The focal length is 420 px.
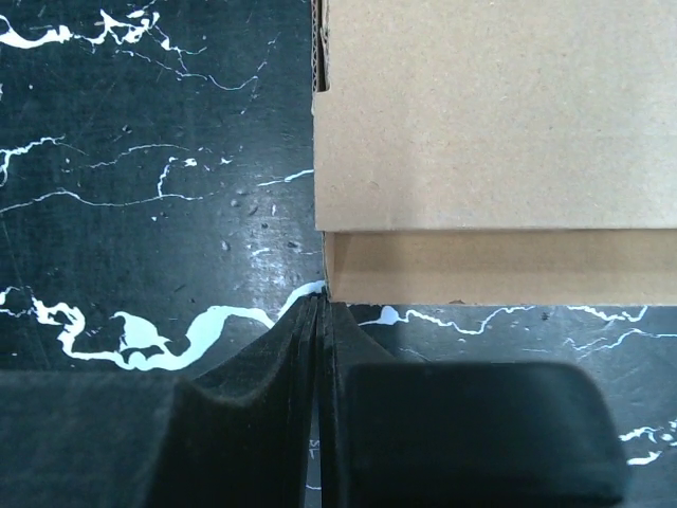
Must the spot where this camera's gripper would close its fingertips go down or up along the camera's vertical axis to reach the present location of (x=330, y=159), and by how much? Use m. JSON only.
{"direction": "up", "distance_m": 0.045}

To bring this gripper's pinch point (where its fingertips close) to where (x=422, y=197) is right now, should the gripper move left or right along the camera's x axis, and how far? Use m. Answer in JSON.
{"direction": "right", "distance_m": 0.031}

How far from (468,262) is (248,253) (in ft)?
0.263

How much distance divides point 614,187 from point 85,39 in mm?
188

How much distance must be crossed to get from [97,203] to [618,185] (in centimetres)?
17.6

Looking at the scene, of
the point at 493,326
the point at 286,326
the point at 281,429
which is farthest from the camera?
the point at 493,326

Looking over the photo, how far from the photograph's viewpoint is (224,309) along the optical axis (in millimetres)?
158

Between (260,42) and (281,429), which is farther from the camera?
(260,42)

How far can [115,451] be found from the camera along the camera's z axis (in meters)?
0.030

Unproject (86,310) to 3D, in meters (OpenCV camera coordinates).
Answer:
(-0.100, 0.021, 0.163)

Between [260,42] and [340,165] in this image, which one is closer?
[340,165]

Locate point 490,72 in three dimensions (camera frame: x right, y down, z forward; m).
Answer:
(0.041, -0.050, 0.113)

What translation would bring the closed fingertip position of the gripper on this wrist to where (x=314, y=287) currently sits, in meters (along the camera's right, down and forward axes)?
(-0.001, -0.006, 0.006)

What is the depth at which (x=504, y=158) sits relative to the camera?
0.114 m

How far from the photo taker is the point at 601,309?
5.76 inches

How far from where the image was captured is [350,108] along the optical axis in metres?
0.117

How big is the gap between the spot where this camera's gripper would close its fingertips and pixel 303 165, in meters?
0.051

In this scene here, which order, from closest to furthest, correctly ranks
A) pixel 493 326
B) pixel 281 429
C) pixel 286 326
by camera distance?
1. pixel 281 429
2. pixel 286 326
3. pixel 493 326

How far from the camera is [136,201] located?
0.158 m

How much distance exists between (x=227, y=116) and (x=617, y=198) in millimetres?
129

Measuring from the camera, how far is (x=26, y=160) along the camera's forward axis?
161mm

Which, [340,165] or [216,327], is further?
[216,327]

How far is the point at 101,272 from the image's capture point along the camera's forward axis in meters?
0.162

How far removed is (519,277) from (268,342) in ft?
0.305

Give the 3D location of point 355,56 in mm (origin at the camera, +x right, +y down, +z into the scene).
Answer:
(5, -56, 116)

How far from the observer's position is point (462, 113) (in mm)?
114

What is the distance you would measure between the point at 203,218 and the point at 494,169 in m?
0.103
